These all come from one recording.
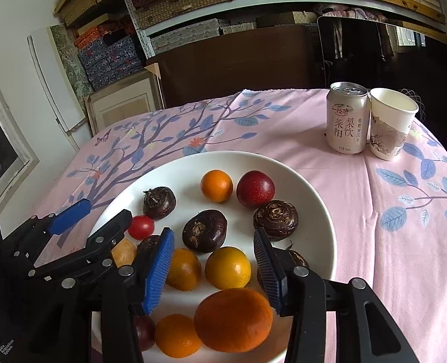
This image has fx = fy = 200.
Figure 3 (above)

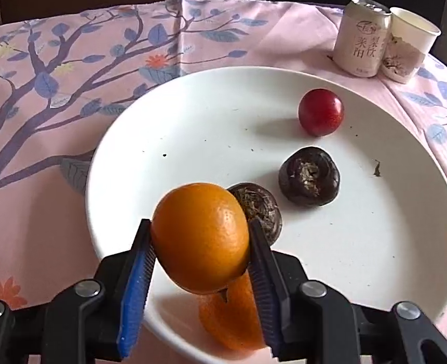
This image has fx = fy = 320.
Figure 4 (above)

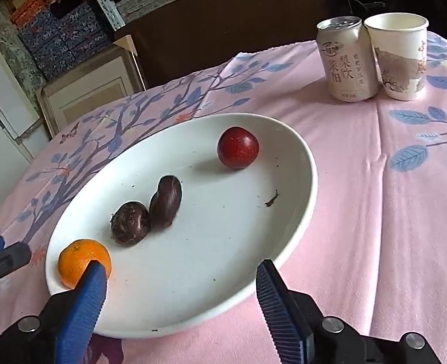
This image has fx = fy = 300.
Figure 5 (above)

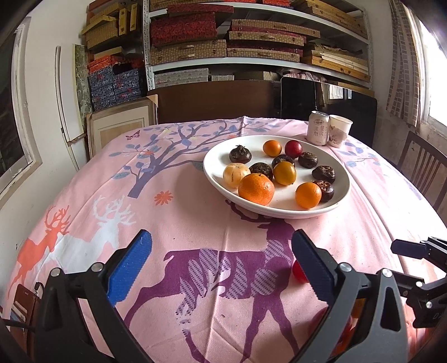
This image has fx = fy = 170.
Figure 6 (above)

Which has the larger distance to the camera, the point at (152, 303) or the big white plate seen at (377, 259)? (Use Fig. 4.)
the big white plate seen at (377, 259)
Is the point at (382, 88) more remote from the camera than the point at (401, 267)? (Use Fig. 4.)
yes
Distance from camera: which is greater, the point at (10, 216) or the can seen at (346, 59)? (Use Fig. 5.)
the point at (10, 216)
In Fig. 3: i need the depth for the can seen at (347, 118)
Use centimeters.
21.2 cm
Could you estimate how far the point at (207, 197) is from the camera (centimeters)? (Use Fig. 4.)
10.5 cm
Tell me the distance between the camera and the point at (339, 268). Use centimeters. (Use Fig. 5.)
18.2 cm
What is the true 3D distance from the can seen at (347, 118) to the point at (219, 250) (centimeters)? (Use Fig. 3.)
21.5 cm
